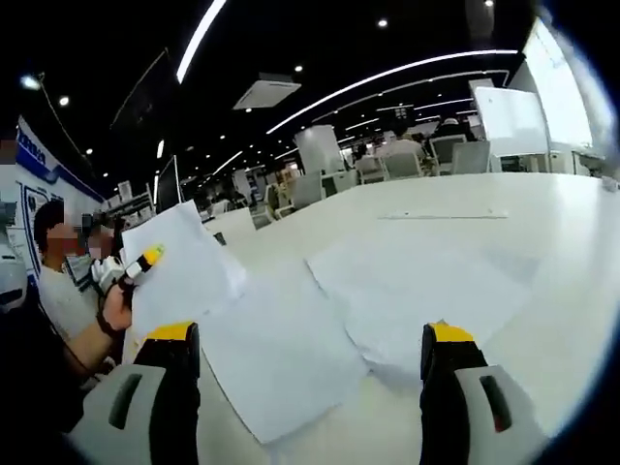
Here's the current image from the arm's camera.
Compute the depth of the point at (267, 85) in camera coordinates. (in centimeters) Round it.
251 cm
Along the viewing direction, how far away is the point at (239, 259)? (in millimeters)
475 mm
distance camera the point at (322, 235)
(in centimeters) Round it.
46 cm
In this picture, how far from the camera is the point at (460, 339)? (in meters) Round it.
0.07 m
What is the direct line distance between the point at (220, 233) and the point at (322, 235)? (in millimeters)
1716 mm
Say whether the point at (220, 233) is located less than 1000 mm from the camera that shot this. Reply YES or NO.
NO
